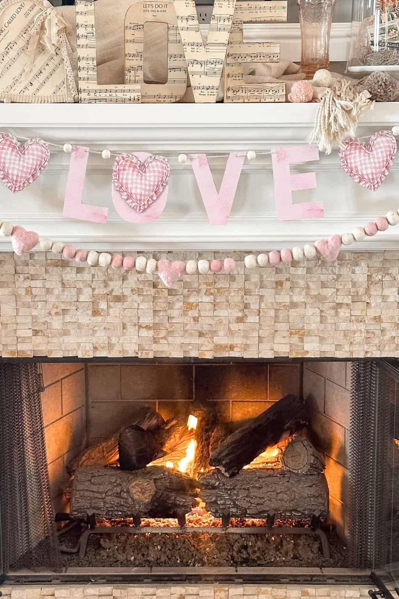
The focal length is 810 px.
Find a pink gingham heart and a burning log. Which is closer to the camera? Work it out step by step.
Pink gingham heart: pixel (140, 179), depth: about 158.3 cm
Burning log: pixel (131, 492), depth: about 195.2 cm
Comparison: 158.3 < 195.2
Answer: pink gingham heart
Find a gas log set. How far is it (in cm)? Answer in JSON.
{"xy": [202, 477], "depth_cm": 195.9}
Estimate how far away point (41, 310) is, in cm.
177.6
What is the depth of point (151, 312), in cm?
177.7
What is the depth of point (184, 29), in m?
1.563
